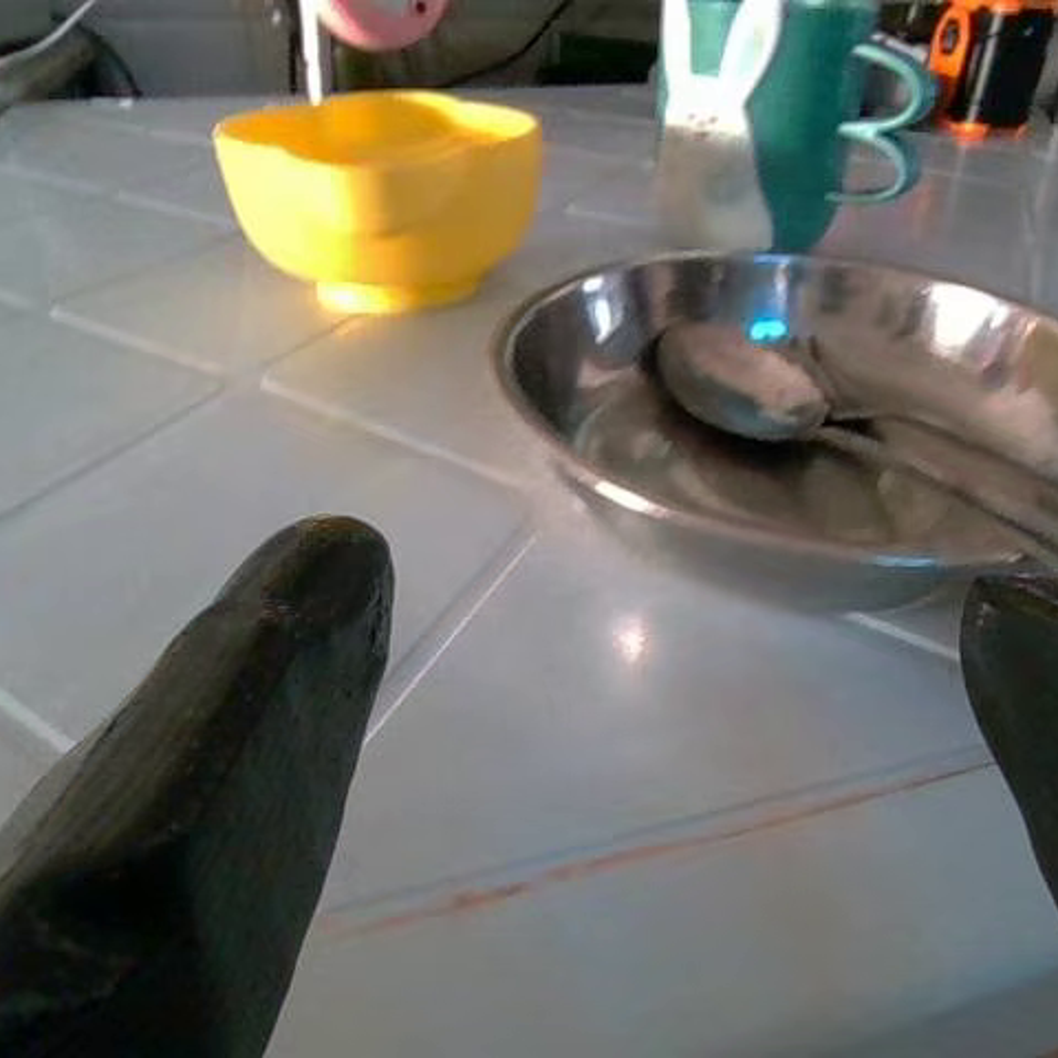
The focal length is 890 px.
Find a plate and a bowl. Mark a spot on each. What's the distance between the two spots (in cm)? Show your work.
Plate: pixel (1010, 389), depth ≈ 24.8 cm
Bowl: pixel (380, 195), depth ≈ 25.4 cm
Difference in the image plane ≈ 18.6 cm
Depth difference = 25.4 - 24.8 = 0.6 cm
Total distance = sqrt(difference in the image plane^2 + depth difference^2) = sqrt(18.6^2 + 0.6^2) = 18.6 cm
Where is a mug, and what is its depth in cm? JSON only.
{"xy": [779, 111], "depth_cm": 32.1}
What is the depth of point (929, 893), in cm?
13.6
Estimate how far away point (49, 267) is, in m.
0.352
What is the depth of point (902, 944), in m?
0.130
